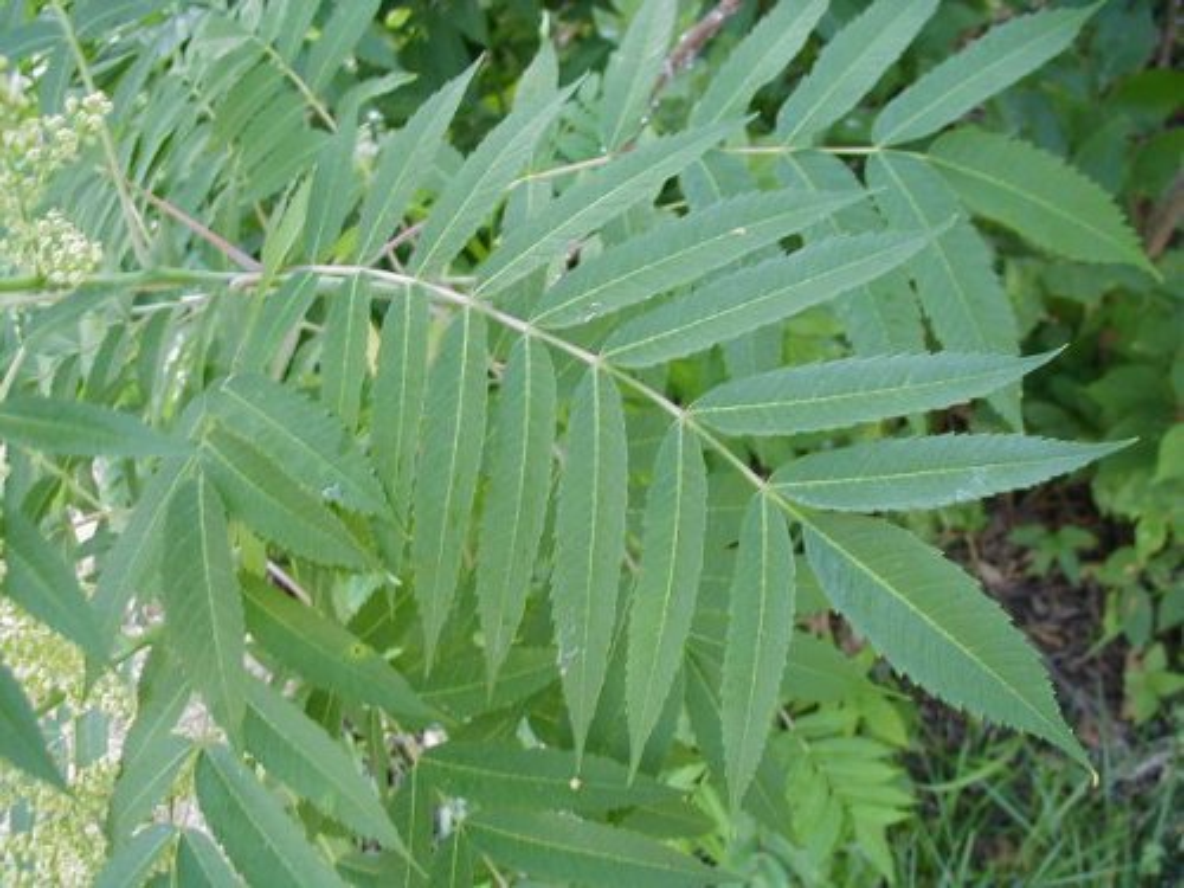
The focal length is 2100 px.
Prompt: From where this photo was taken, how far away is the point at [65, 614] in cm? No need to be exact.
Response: 52

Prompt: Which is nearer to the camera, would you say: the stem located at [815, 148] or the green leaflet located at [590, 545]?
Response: green leaflet

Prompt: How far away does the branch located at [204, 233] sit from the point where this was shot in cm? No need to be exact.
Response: 66

